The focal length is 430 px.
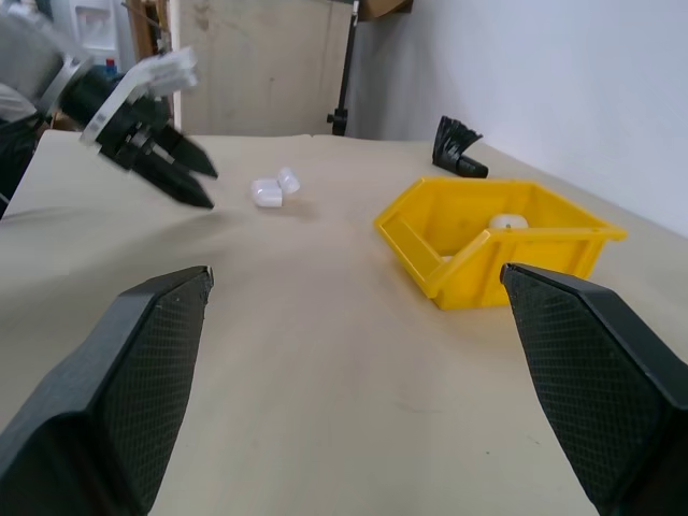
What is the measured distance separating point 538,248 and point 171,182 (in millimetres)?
315

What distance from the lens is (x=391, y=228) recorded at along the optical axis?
407 mm

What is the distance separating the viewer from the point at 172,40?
889 millimetres

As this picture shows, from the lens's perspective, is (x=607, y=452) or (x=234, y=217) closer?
(x=607, y=452)

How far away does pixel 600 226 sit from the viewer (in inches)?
14.43

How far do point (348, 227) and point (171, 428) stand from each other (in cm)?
40.2

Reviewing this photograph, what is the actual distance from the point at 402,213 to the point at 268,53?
71.6cm

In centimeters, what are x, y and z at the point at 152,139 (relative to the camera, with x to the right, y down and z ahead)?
(-15.7, -10.1, 35.8)

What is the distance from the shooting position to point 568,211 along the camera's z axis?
1.321 ft

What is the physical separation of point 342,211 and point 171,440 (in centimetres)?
44.3

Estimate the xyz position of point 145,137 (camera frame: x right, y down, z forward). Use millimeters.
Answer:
(-159, -101, 351)

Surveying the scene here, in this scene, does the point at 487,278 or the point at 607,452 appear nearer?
the point at 607,452

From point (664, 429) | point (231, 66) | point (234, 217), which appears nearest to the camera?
point (664, 429)

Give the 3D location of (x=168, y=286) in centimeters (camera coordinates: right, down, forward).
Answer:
(-3.2, 0.5, 8.1)

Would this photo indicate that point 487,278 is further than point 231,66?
No

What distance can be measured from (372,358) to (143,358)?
0.774 ft

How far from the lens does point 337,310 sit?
334 millimetres

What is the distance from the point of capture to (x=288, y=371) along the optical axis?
270mm

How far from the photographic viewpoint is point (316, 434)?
9.06 inches

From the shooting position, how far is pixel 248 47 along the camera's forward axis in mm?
934

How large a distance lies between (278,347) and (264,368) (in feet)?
0.07

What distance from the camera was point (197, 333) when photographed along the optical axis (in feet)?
0.30

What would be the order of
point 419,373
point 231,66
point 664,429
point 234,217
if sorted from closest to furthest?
1. point 664,429
2. point 419,373
3. point 234,217
4. point 231,66
